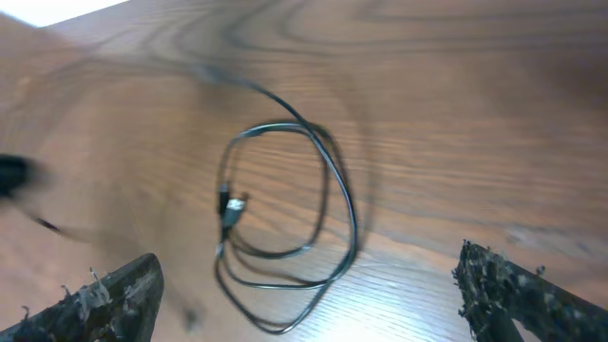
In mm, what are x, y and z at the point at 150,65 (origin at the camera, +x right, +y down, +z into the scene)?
(-252, -175, 513)

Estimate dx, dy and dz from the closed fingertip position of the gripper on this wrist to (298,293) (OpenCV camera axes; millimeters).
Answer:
(-2, 93, 223)

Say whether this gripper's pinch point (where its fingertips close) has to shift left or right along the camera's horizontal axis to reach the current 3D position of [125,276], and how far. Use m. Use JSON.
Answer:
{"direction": "left", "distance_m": 0.045}

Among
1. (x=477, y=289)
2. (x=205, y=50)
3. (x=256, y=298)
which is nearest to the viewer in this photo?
(x=477, y=289)

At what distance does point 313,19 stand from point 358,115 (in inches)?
5.37

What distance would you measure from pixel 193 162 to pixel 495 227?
0.36 metres

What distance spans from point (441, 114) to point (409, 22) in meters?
0.10

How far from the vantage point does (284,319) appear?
322 mm

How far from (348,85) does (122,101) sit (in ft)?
1.41

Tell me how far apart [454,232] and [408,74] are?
14.9 cm

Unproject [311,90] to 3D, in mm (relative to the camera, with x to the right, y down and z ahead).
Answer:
(11, -88, 345)

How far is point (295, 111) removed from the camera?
35.1 centimetres

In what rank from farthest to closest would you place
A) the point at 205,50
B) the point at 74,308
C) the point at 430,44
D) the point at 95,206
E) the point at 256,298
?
the point at 95,206
the point at 205,50
the point at 256,298
the point at 430,44
the point at 74,308

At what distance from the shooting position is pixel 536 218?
22.8cm

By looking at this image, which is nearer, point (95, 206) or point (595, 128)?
point (595, 128)

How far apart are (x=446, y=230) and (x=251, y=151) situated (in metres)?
0.23

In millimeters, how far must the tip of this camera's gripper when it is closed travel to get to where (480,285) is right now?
51

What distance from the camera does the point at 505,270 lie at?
7.9 cm

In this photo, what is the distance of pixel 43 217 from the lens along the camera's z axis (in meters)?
0.64

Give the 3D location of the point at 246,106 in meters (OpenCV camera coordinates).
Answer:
(-0.069, -0.079, 0.391)

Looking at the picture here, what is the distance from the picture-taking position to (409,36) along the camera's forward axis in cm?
29.7

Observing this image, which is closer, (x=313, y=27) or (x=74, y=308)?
(x=74, y=308)

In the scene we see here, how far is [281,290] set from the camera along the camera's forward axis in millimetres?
328

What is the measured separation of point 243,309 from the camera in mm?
350

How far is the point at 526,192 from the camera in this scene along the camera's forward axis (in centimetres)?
23.4

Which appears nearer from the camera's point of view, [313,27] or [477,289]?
[477,289]

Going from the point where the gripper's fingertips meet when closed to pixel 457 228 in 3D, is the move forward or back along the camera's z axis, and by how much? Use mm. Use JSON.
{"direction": "forward", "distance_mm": 159}
